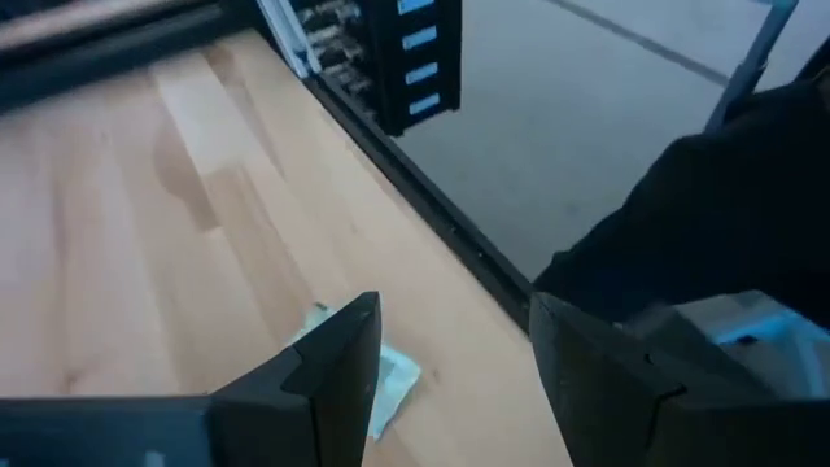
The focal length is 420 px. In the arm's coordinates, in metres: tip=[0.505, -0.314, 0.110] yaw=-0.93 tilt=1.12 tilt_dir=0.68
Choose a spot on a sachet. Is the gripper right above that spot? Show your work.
Sachet: pixel (393, 376)
Spot straight below the gripper: (457, 424)
Error right in the picture ≈ -0.025 m
Error up in the picture ≈ 0.018 m
Picture right, in the arm's axes = (cos(yaw), sin(yaw)) = (cos(-0.93), sin(-0.93)) = (0.598, -0.802)
Picture up, in the arm's axes = (-sin(yaw), cos(yaw)) = (0.802, 0.598)
Move = error right × picture right + error up × picture up = -0.025 × (0.598, -0.802) + 0.018 × (0.802, 0.598) = (-0.001, 0.031) m
Target = tip + move = (0.505, -0.314) + (-0.001, 0.031) = (0.504, -0.283) m
Length of the move = √((-0.001)² + 0.031²) = 0.031 m
Lined up (within 0.02 m)? 0.031 ≥ 0.02, so no
